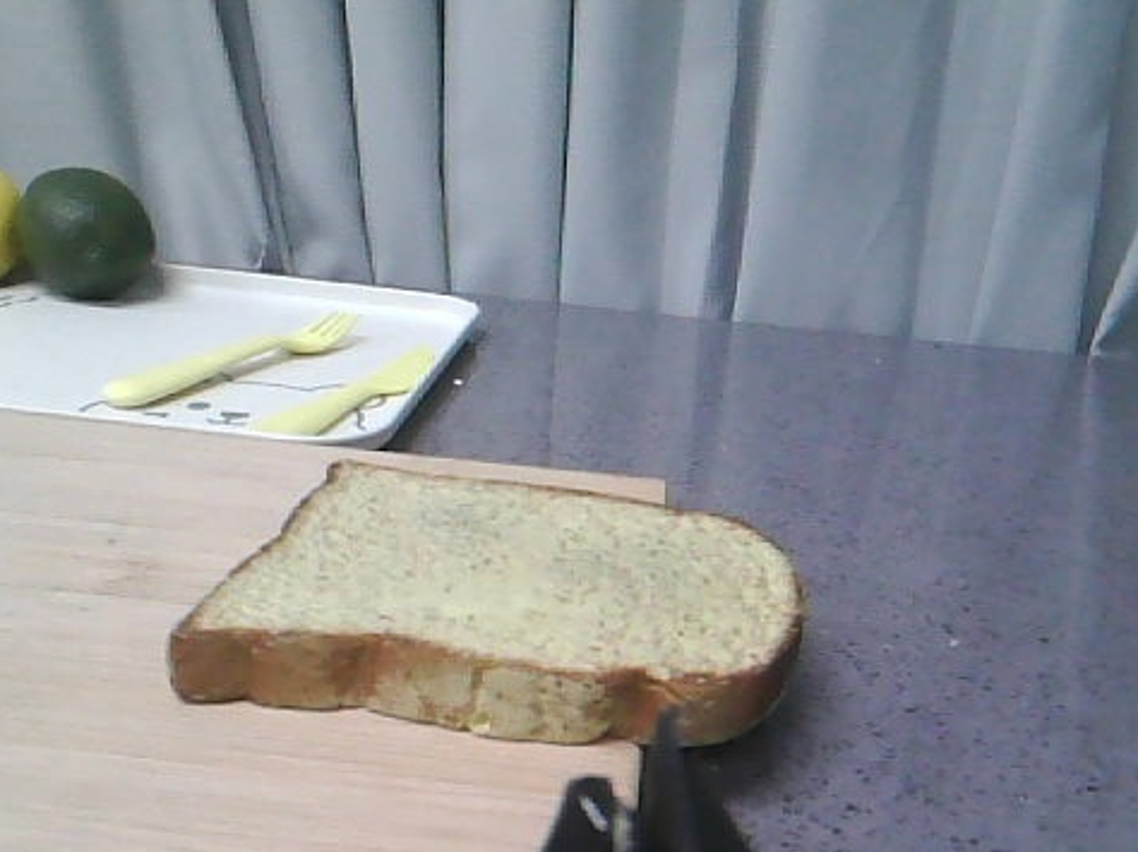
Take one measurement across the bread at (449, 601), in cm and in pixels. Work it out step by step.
Real size ~ 14.0 cm
Opposite edges: (228, 576), (797, 642)
Apparent size = sqrt((797 - 228)**2 + (642 - 576)**2) = 573 px
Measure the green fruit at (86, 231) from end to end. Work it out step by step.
Real size ~ 6.9 cm
Opposite edges: (86, 169), (86, 298)
Apparent size = 298 - 169 = 129 px
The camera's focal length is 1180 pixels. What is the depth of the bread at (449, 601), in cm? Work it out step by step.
Distance = focal length * real size / apparent size = 1180 * 14.0 / 573 = 28.8 cm
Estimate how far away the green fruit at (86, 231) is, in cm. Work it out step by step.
Distance = focal length * real size / apparent size = 1180 * 6.9 / 129 = 63.1 cm
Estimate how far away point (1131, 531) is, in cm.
47.3
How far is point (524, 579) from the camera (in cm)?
30.4
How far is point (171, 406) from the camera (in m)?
0.49
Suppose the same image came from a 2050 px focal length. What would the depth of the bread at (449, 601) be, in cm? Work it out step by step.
Distance = focal length * real size / apparent size = 2050 * 14.0 / 573 = 50.1 cm
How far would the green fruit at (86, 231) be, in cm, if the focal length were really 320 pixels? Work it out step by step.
Distance = focal length * real size / apparent size = 320 * 6.9 / 129 = 17.1 cm
